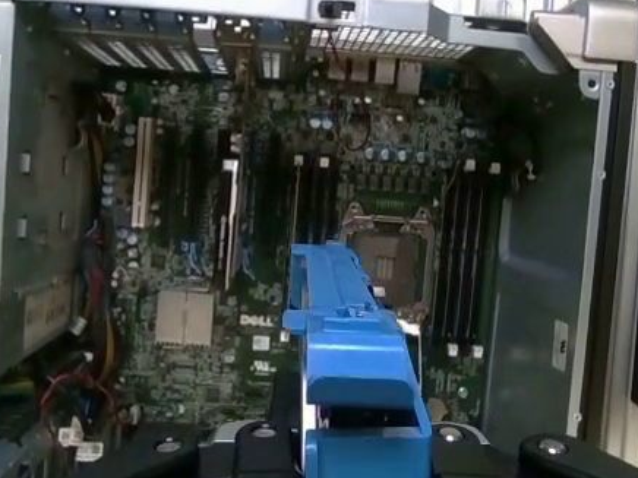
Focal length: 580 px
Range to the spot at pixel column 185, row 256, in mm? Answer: 462 mm.
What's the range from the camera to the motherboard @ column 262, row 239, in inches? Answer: 18.3 in.
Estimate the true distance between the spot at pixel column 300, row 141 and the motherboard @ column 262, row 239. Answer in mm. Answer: 84 mm.
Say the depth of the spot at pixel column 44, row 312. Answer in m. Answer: 0.382 m.
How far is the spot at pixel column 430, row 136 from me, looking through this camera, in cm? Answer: 46.8 cm.
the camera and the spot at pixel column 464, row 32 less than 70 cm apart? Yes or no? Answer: Yes.
